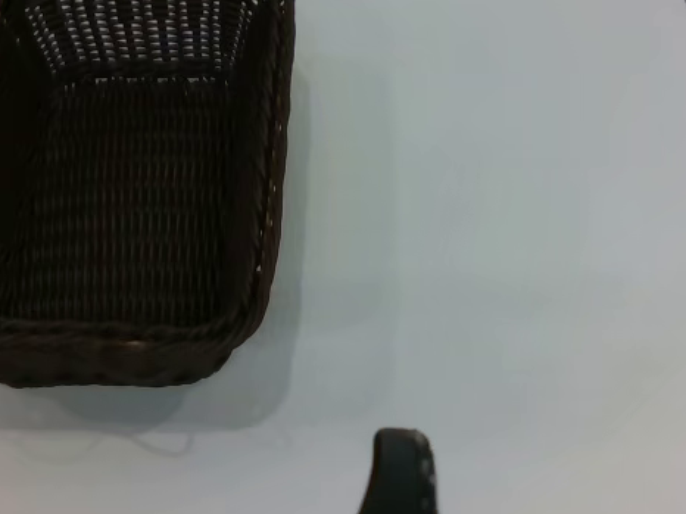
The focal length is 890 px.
Prompt: Next, the distance between the point at (43, 229) and the point at (298, 67).
[1] 221mm
[2] 59mm
[3] 114mm
Response: 1

Prompt: Could you check if the black basket @ (90, 167) is closer to the camera than 400mm?
[1] No
[2] Yes
Response: 1

Prompt: Work out how far the point at (523, 168) is from the camera's viewpoint.
[1] 334mm
[2] 609mm
Response: 2

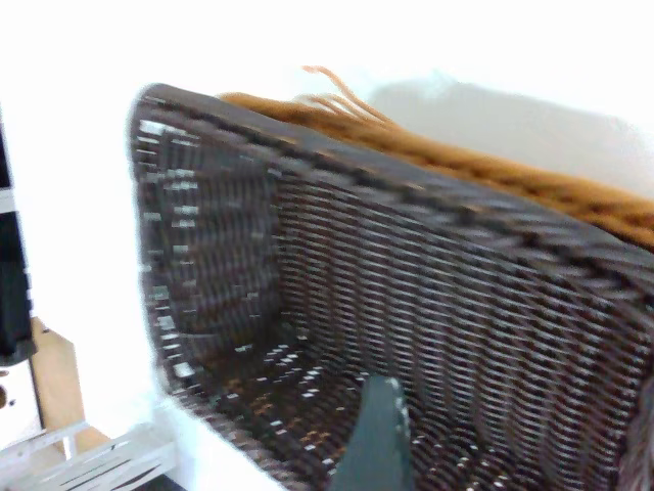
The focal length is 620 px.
Prompt: Next, the distance between the point at (507, 127) and the point at (77, 176).
[1] 1145mm
[2] 550mm
[3] 794mm
[4] 1653mm
Response: 2

Prompt: Could you check if the point at (59, 152) is closer to the camera than 2000mm?
[1] Yes
[2] No
Response: 1

Prompt: Work out how far the point at (507, 127) is from the camera's viewpoint.
[1] 106mm
[2] 193mm
[3] 349mm
Response: 3

